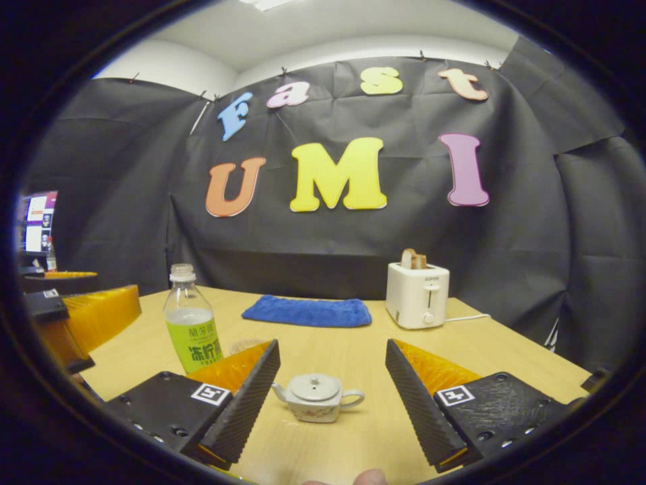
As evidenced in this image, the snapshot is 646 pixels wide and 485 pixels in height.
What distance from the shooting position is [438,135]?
24.86 inches

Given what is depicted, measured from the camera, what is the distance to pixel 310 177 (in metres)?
0.791

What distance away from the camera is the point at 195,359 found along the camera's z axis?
0.164 meters

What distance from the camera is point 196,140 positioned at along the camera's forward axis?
40.78 inches

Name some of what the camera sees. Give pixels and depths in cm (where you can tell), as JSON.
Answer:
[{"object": "white toaster", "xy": [417, 295], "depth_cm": 44.1}, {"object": "pale flat mat", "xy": [245, 345]}, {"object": "blue cloth", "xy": [307, 312], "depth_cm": 55.7}, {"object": "bottle", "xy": [193, 330], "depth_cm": 17.0}, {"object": "small white teapot", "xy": [317, 398], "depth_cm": 15.5}]

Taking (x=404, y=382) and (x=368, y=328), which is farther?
(x=368, y=328)

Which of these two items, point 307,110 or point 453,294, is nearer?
point 453,294

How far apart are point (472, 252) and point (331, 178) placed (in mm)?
585

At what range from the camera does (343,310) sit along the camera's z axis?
1.882ft

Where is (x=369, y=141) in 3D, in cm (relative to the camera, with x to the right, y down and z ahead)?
(17.1, -44.6, 73.0)

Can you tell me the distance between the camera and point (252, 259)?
817 millimetres

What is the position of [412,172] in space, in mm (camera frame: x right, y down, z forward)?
(309, -282, 664)

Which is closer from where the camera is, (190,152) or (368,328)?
(368,328)

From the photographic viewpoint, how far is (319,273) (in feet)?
2.442

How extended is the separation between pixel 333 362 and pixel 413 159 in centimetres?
73.9

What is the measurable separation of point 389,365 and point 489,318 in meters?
0.516

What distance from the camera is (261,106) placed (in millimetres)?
934

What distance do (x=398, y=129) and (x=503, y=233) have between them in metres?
0.589
